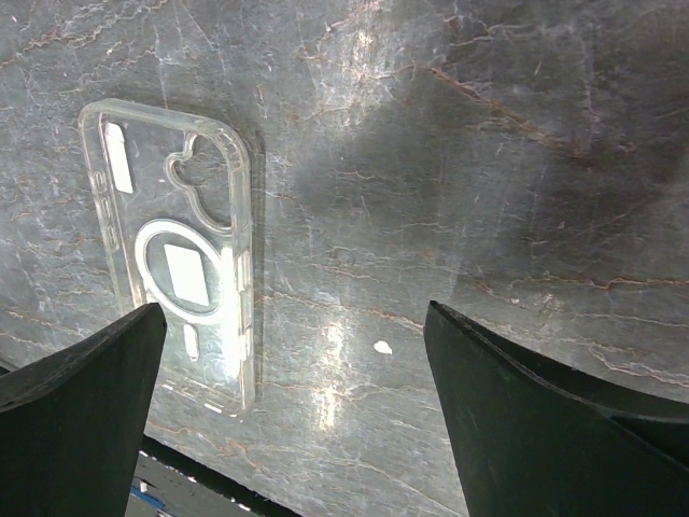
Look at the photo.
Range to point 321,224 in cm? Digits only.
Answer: 16.9
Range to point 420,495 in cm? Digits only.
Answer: 22.4
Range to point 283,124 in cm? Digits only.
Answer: 15.6
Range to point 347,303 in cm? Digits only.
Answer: 18.3
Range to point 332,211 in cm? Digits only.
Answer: 16.6
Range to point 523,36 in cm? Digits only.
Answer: 12.0
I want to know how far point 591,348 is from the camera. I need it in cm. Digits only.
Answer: 15.5
